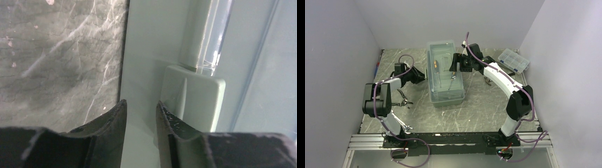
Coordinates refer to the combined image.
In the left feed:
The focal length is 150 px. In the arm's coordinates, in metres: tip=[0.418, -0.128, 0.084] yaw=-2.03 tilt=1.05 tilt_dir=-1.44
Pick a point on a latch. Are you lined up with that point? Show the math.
Latch: pixel (194, 100)
Going straight down, the gripper lands at: (142, 102)
Error right in the picture ≈ 0.005 m
Error up in the picture ≈ 0.017 m
Picture right, in the arm's axes = (cos(yaw), sin(yaw)) = (cos(-2.03), sin(-2.03)) = (-0.443, -0.896)
Picture up, in the arm's axes = (-sin(yaw), cos(yaw)) = (0.896, -0.443)
Move = error right · picture right + error up · picture up = 0.005 · (-0.443, -0.896) + 0.017 · (0.896, -0.443) = (0.013, -0.012) m
Goal = tip + move = (0.418, -0.128) + (0.013, -0.012) = (0.431, -0.140) m
Distance to move = √(0.013² + (-0.012)²) = 0.018 m
Lined up (within 0.02 m)? 0.018 < 0.02, so yes
